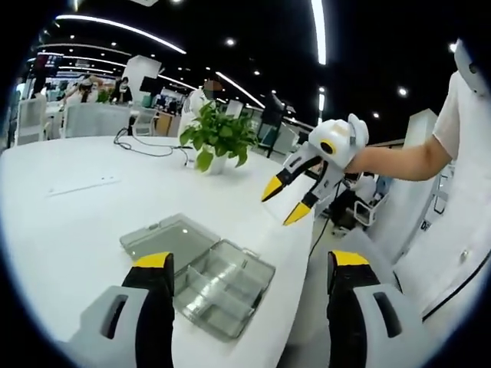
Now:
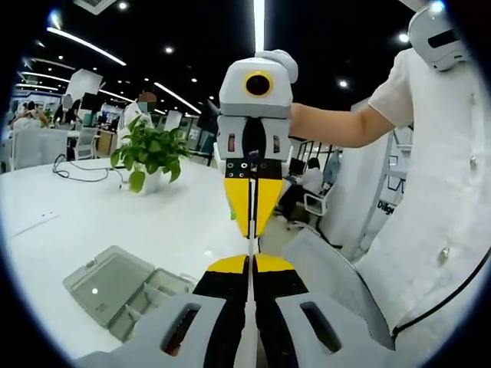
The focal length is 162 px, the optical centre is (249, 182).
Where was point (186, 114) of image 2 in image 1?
[247, 105]
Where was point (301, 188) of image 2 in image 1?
[353, 195]
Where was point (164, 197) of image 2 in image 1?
[229, 179]
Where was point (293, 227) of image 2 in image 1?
[338, 232]
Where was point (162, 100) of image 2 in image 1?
[223, 90]
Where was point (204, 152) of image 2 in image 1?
[265, 144]
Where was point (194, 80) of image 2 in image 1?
[257, 72]
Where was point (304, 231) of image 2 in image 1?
[356, 229]
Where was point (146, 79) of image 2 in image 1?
[208, 68]
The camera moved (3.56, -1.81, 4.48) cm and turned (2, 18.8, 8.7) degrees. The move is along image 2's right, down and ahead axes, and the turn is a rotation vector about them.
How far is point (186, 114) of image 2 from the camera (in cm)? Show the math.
Same point in image 1: (247, 105)
Lens distortion: too large to triangulate
Depth by eye ≈ 475.5 cm
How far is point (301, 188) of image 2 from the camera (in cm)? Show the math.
Same point in image 1: (353, 195)
Lens distortion: too large to triangulate
Depth by eye ≈ 252.0 cm
